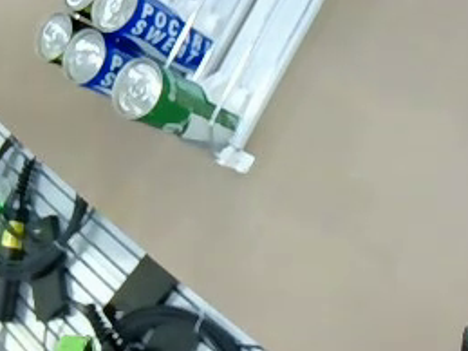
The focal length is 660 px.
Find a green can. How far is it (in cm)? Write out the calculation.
Position in the image: (158, 96)
Edge pixels: (162, 130), (187, 79)
Size in pixels = sqrt((187 - 162)^2 + (130 - 79)^2) = 57 px
True size ≈ 4.7 cm
Distance from the camera = focal length * true size / size in pixels = 660 * 4.7 / 57 = 54.4 cm
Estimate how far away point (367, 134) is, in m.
0.590
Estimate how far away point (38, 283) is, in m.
0.902
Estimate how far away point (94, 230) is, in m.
0.894
